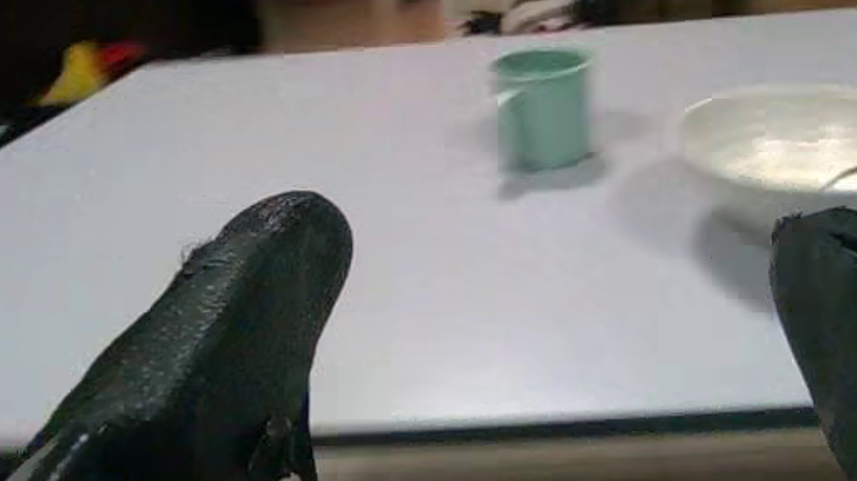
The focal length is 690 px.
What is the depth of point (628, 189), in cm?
46.9
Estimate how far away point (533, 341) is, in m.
0.339
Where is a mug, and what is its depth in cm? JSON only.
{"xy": [540, 86], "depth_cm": 47.2}
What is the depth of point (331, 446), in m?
0.298
